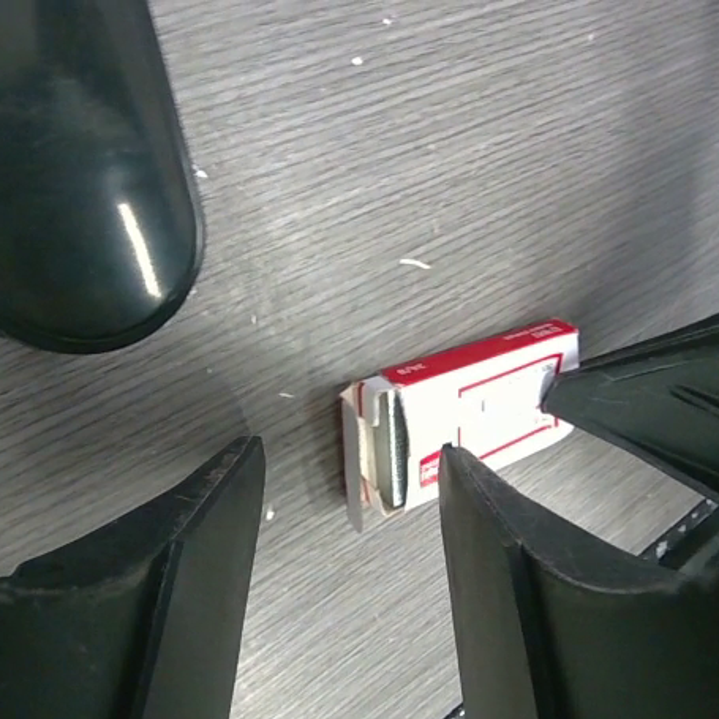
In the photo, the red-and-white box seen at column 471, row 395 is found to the right of the gripper.
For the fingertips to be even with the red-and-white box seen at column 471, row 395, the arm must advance 1.0 inches.
